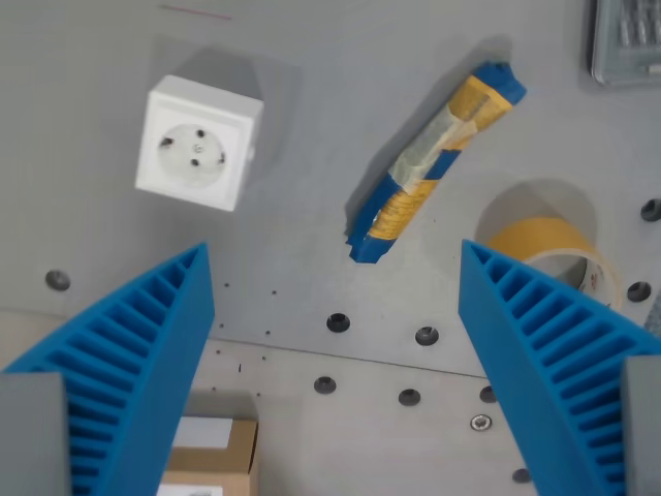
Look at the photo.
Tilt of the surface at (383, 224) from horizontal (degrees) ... 19
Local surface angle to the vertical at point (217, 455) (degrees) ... 0
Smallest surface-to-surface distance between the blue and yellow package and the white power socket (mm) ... 78
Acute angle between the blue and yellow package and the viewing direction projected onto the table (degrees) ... 35
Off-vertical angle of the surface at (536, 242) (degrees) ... 0
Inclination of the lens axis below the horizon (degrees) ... 65
